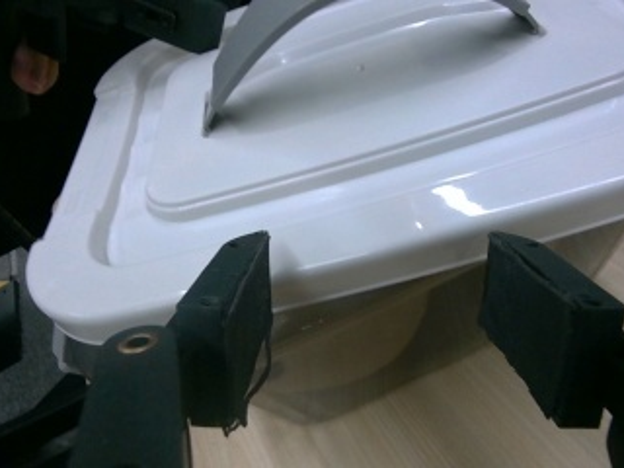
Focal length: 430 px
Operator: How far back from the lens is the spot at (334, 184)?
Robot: The camera is separated from the spot at (334, 184) by 146mm.
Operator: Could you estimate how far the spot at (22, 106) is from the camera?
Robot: The distance from the camera to the spot at (22, 106) is 230mm.
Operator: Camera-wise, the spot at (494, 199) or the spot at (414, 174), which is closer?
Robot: Between the spot at (414, 174) and the spot at (494, 199), the nearer to the camera turns out to be the spot at (494, 199).
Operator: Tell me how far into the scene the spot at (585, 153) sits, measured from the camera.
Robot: The image puts the spot at (585, 153) at a depth of 112mm.
